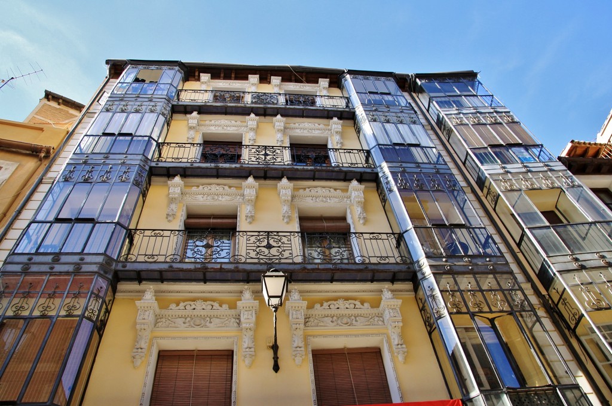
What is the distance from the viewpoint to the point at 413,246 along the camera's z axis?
8617 millimetres

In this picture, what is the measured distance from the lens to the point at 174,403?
6.59 meters

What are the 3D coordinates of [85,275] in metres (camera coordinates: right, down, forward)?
(-4.01, 1.33, 7.27)

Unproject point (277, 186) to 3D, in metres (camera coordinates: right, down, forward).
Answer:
(-0.79, -0.46, 10.92)

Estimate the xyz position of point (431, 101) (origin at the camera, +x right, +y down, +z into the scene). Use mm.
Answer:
(4554, -3674, 14516)

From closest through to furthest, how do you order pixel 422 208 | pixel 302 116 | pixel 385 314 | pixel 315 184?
1. pixel 385 314
2. pixel 422 208
3. pixel 315 184
4. pixel 302 116

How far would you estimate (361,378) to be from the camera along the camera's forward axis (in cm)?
724

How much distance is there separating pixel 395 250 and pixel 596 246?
4.21m

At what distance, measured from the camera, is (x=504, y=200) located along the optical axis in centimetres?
985

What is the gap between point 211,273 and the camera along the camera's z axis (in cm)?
799

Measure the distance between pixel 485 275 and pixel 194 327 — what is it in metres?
5.76

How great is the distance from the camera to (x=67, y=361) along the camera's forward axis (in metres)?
6.03

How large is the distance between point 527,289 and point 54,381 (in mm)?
8807

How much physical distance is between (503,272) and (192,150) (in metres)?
8.97

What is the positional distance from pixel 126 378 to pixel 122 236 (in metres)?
2.94

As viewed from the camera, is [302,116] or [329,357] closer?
[329,357]

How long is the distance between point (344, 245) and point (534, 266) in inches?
167

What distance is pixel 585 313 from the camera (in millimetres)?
7199

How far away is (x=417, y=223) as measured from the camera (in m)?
9.11

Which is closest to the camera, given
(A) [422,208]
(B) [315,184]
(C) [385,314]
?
(C) [385,314]

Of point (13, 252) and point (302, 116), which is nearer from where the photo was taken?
point (13, 252)

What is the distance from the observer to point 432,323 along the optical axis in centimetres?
759
